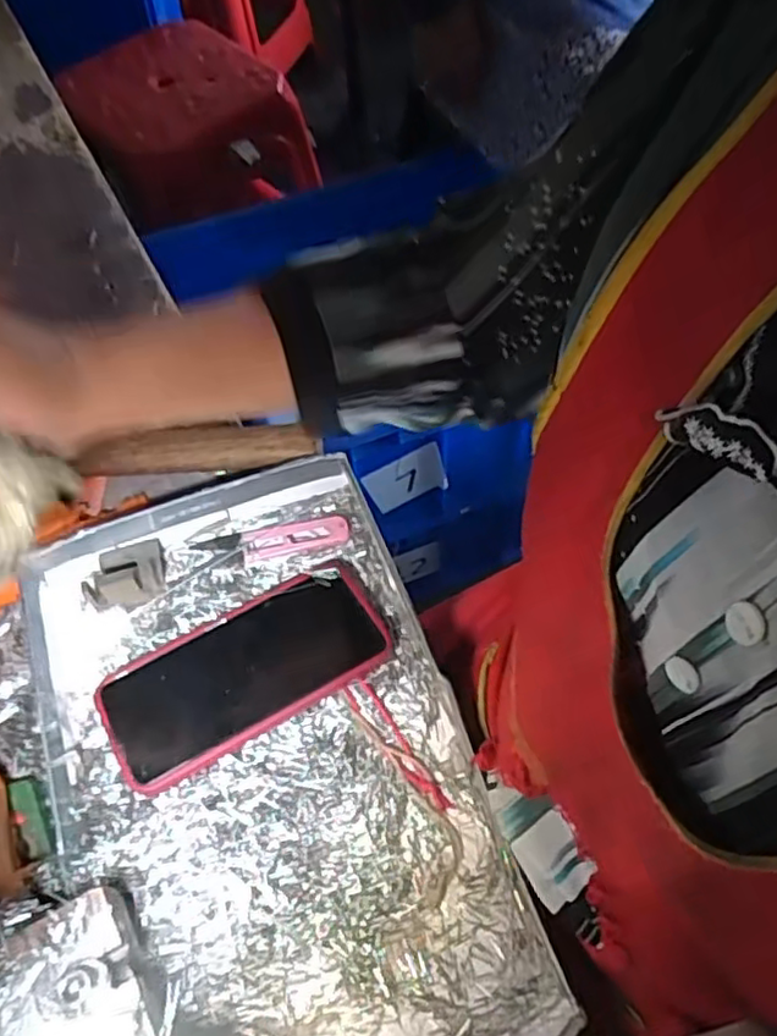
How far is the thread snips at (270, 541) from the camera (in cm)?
49.5
